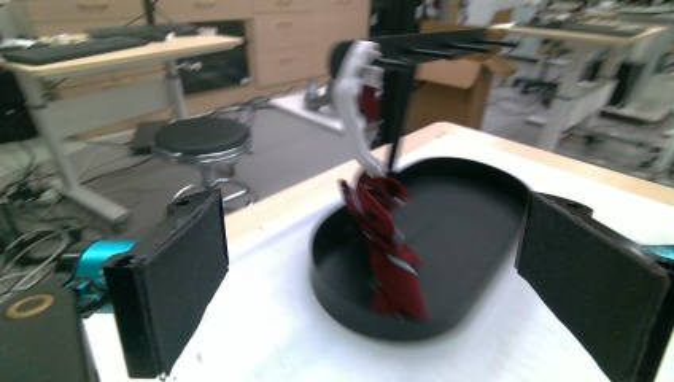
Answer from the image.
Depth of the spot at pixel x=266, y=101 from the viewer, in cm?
roughly 274.9 cm
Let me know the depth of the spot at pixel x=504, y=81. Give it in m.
roughly 3.539 m
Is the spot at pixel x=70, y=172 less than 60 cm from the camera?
no
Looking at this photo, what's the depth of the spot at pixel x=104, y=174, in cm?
roughly 171.6 cm
